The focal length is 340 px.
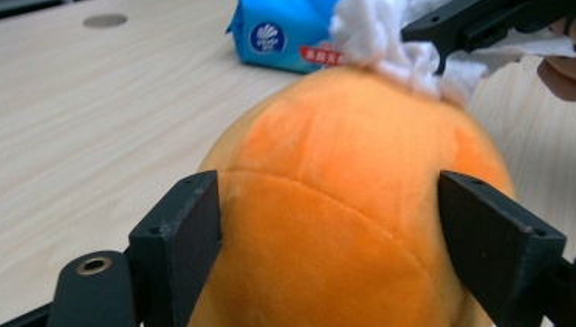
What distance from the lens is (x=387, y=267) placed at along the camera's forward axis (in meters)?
0.07

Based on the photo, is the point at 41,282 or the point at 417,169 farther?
the point at 41,282

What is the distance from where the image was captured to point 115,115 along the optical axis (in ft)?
0.88

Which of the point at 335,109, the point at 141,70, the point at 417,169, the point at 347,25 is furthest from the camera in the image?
the point at 141,70

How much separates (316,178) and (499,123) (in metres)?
0.27

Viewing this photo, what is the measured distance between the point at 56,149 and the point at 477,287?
0.26m

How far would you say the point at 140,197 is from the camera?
0.677 ft

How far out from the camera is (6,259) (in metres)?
0.17

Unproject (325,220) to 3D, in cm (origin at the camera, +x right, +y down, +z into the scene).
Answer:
(0.9, 1.3, 7.7)

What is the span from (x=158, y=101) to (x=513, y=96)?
329 mm

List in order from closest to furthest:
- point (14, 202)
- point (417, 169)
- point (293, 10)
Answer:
point (417, 169) → point (14, 202) → point (293, 10)

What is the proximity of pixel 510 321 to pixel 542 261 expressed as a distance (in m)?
0.01

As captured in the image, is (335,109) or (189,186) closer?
(189,186)

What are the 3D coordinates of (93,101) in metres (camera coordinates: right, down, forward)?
(-0.161, -0.051, 0.283)

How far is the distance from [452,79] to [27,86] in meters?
0.34

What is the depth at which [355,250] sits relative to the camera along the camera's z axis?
0.07 m

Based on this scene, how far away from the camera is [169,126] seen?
26.1 centimetres

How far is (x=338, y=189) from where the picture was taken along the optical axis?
80 millimetres

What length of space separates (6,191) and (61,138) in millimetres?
53

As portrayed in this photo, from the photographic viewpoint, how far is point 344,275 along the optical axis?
0.07 m

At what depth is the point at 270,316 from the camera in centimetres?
7.6

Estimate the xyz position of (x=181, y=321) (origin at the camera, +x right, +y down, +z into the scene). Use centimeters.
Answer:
(-2.1, 3.1, 6.6)

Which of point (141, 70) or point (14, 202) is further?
point (141, 70)
